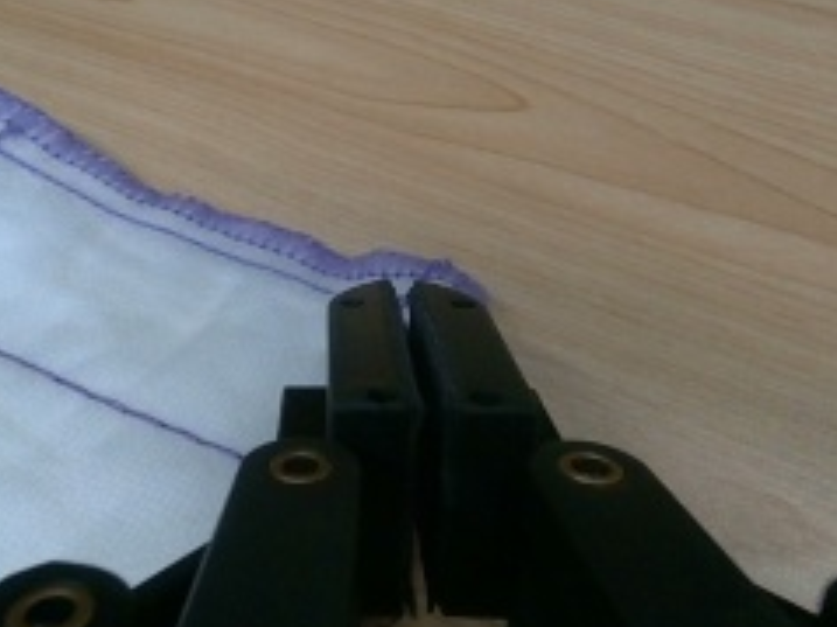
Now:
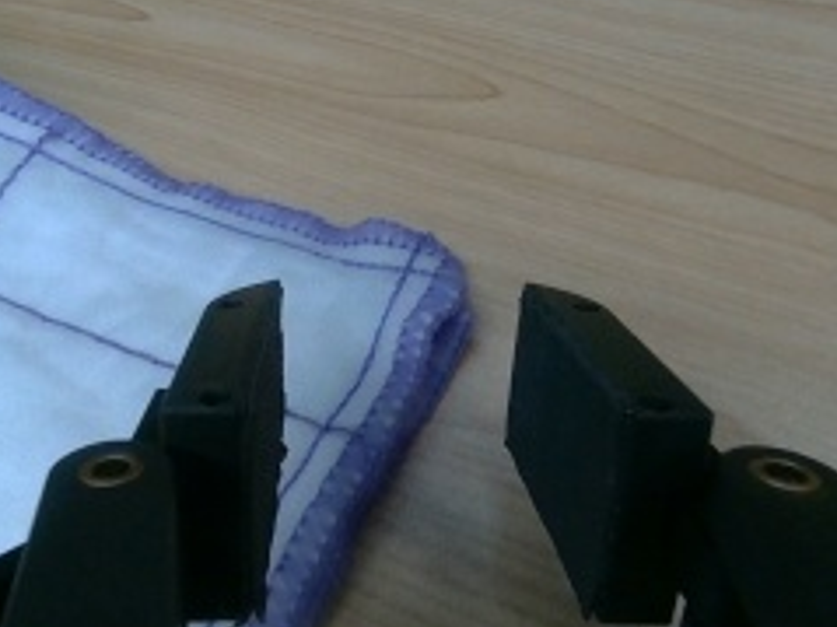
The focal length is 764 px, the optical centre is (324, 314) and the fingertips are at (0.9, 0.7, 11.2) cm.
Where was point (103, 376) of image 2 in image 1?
[61, 426]
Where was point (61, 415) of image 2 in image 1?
[8, 473]
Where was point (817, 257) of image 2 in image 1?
out of view
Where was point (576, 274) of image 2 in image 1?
[611, 324]
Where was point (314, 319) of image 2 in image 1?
[312, 365]
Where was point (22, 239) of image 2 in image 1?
out of view
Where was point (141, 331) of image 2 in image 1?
[110, 371]
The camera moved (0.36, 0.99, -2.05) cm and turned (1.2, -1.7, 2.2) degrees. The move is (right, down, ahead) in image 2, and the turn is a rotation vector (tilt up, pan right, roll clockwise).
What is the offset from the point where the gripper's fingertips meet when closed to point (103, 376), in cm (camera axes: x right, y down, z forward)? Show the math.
In image 1: (61, 426)
Lens distortion: small
With the camera's turn undone = (61, 426) rotated by (-1.2, 1.7, -2.2) degrees = (90, 451)
Shift in y = 451 - 376 = 75 px
Pixels from centre = 451 - 314 = 137 px
Depth = (focal length × move down - pixels from centre × move ahead) / shift = (764 × 0.99 - 137 × (-2.05)) / 75 = (756.36 - (-280.85)) / 75 = 1037.21 / 75 = 13.8 cm
Right of the camera = (x - centre x) × depth / focal length = (103 - 324) × 13.8 / 764 = -4.0 cm
Down from the camera = (y - centre y) × depth / focal length = (376 - 314) × 13.8 / 764 = 1.1 cm
From the fingertips = (right, down, depth) - fingertips = (-4.0, 1.1, 13.8) - (0.9, 0.7, 11.2) = (-4.9, 0.4, 2.6) cm
Between the fingers? no
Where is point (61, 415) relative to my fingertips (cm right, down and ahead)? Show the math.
In image 1: (8, 473)
Lens distortion: small
With the camera's turn undone = (8, 473) rotated by (-1.2, 1.7, -2.2) degrees = (39, 499)
Shift in y = 499 - 415 = 84 px
Pixels from centre = 499 - 314 = 185 px
Depth = (focal length × move down - pixels from centre × move ahead) / shift = (764 × 0.99 - 185 × (-2.05)) / 84 = (756.36 - (-379.25)) / 84 = 1135.61 / 84 = 13.5 cm
Right of the camera = (x - centre x) × depth / focal length = (61 - 324) × 13.5 / 764 = -4.6 cm
Down from the camera = (y - centre y) × depth / focal length = (415 - 314) × 13.5 / 764 = 1.8 cm
From the fingertips = (right, down, depth) - fingertips = (-4.6, 1.8, 13.5) - (0.9, 0.7, 11.2) = (-5.5, 1.1, 2.3) cm
Between the fingers? no
